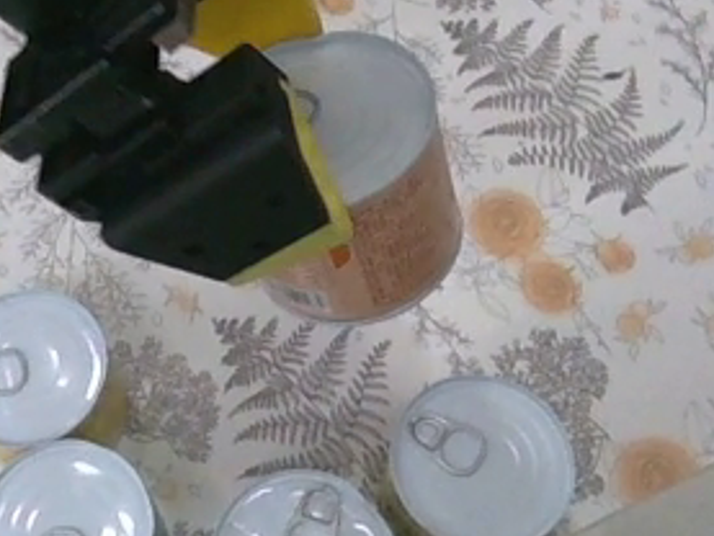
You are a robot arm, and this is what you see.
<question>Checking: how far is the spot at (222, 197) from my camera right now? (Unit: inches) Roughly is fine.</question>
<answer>10in</answer>
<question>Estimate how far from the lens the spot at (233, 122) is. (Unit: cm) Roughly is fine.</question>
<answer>24cm</answer>
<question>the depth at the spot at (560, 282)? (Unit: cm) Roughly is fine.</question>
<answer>54cm</answer>
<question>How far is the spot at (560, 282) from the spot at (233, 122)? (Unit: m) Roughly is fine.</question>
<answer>0.33m</answer>
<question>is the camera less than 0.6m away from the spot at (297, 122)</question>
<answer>yes</answer>
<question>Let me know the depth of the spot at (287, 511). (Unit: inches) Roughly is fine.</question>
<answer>16in</answer>
